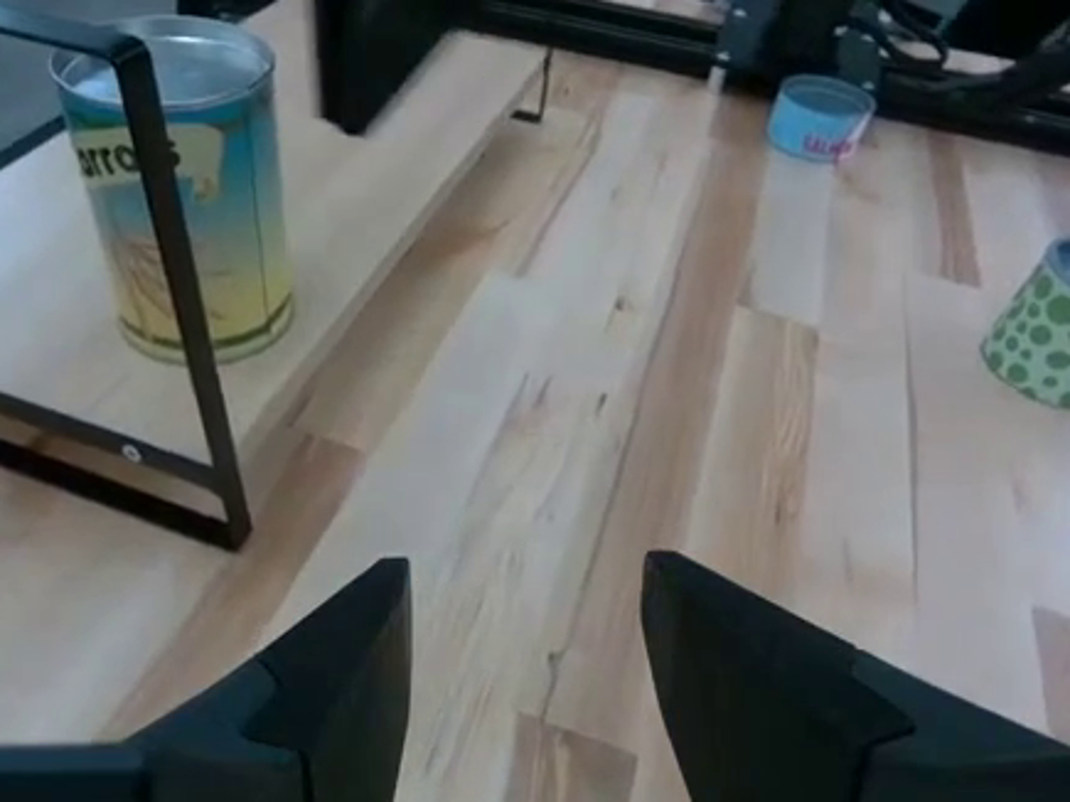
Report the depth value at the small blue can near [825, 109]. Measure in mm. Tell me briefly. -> Roughly 539 millimetres.
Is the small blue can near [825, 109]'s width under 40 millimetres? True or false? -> False.
